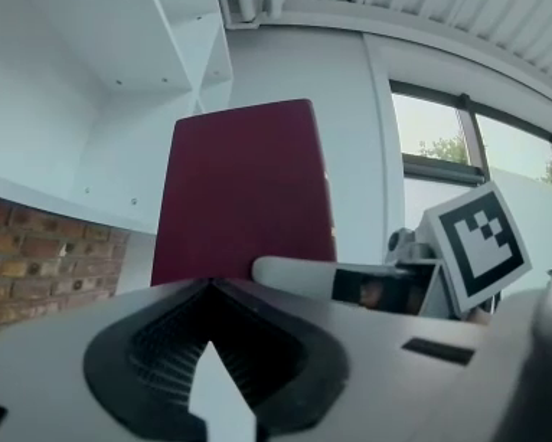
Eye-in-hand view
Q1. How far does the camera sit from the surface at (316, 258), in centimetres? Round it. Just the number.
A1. 18

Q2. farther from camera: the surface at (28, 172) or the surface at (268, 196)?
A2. surface at (28, 172)

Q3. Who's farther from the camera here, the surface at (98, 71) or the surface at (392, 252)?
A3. surface at (98, 71)

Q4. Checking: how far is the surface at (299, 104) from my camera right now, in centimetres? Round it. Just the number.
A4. 21

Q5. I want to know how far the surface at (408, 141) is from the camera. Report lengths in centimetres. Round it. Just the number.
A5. 141

